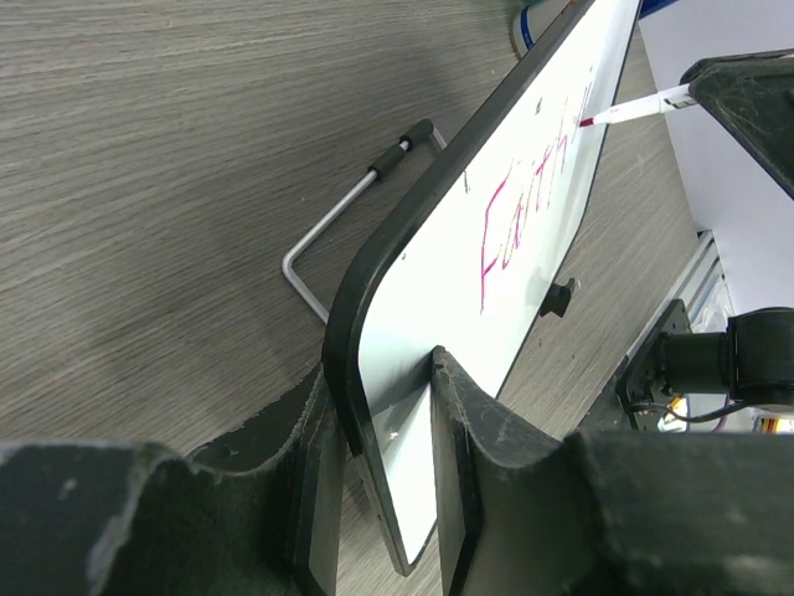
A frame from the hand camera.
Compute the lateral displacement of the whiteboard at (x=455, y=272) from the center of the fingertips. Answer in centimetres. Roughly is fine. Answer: Close to 2cm to the right.
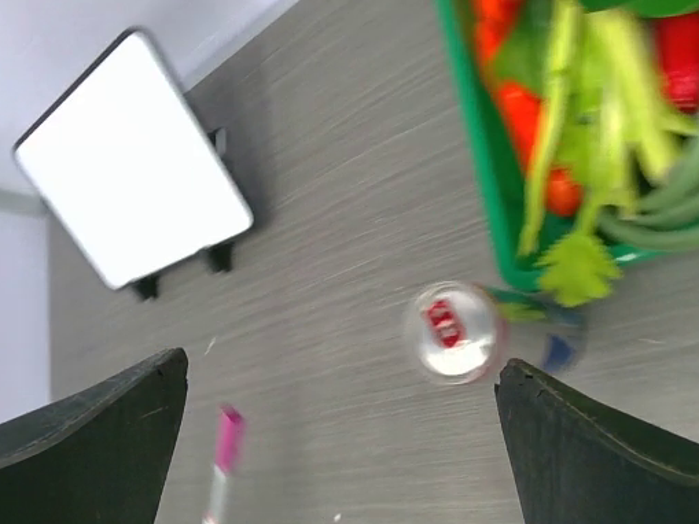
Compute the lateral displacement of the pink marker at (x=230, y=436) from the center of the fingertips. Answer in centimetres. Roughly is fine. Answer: Close to 8cm to the left.
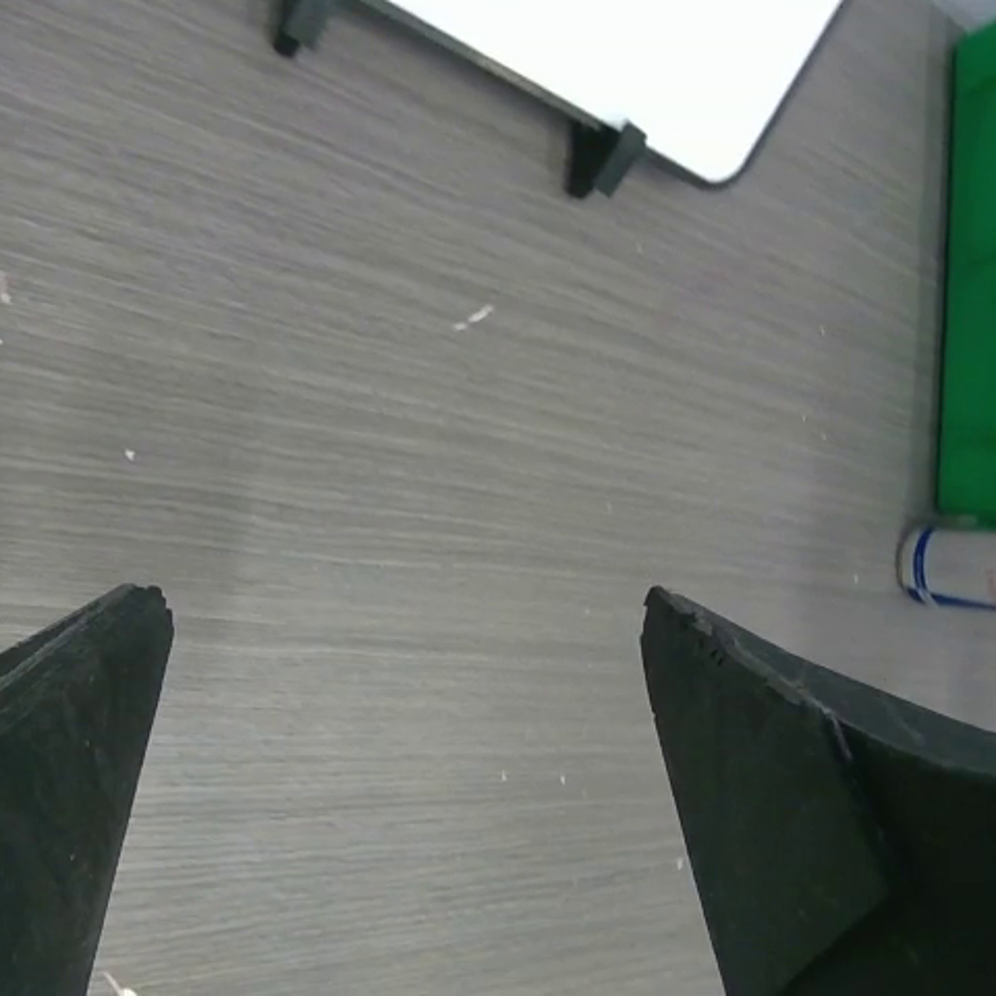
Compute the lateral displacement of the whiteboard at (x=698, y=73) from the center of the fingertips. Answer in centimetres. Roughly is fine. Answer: Close to 13cm to the right.
